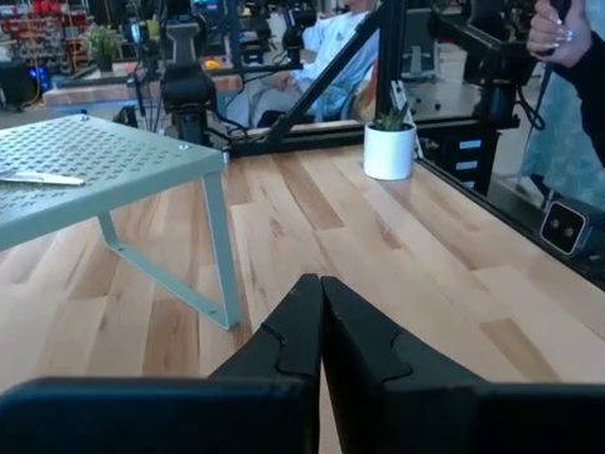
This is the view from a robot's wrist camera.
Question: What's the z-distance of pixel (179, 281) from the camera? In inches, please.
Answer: 15.8 inches.

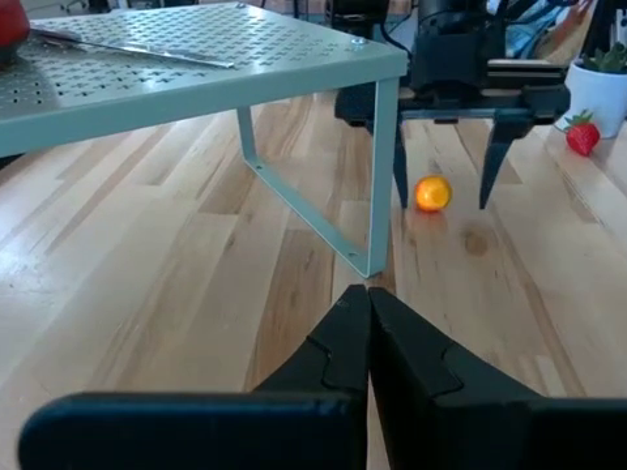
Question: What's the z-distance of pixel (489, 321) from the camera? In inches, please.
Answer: 10.5 inches.

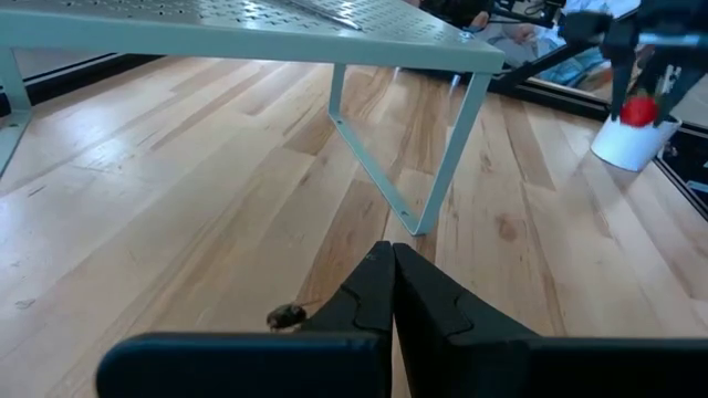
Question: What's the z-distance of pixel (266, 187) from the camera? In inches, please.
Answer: 12.4 inches.

